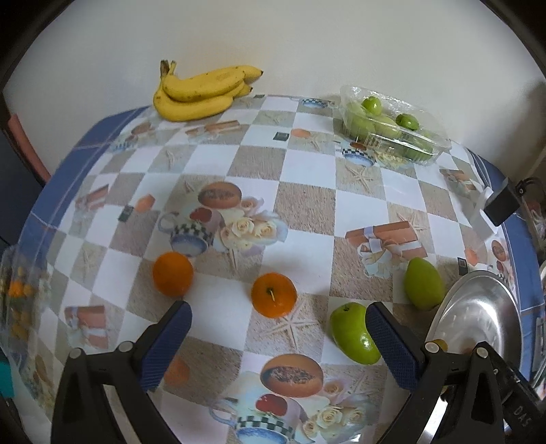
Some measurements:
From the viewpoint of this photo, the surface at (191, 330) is 6.5 inches away.
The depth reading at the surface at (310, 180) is 9.4 inches.
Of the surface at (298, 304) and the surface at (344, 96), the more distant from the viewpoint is the surface at (344, 96).
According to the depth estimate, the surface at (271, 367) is 6.0 inches from the camera.
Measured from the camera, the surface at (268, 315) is 6.1 inches away.
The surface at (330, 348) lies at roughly 6.2 inches from the camera.
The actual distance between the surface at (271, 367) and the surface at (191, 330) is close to 3.0 inches.
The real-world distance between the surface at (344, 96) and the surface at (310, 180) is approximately 7.2 inches.
